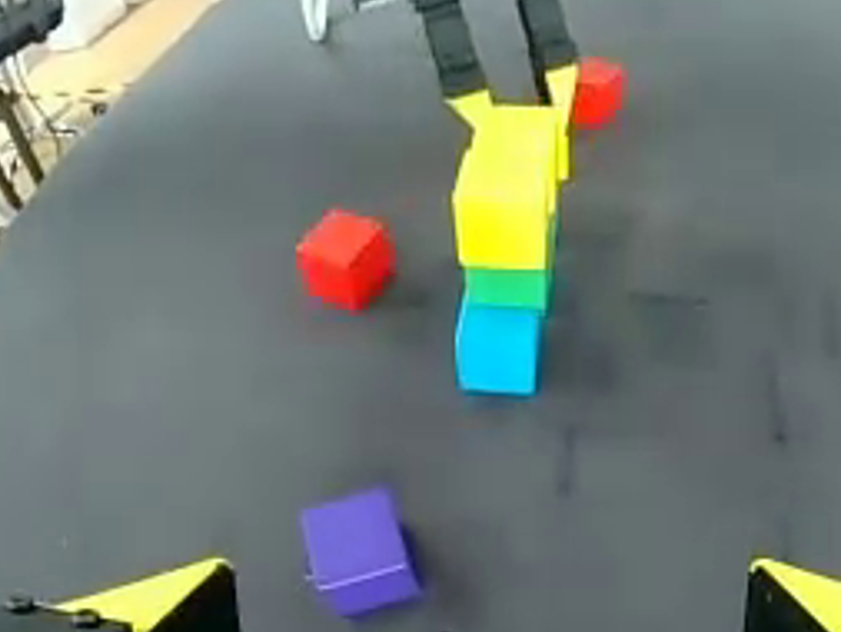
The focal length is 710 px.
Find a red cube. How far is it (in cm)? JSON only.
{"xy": [344, 257], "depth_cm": 29.8}
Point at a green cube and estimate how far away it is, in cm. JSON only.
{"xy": [490, 284], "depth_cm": 26.0}
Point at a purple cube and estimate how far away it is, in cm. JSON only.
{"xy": [350, 533], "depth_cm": 21.2}
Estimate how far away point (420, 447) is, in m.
0.268
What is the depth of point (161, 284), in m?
0.338
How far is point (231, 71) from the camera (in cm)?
49.6
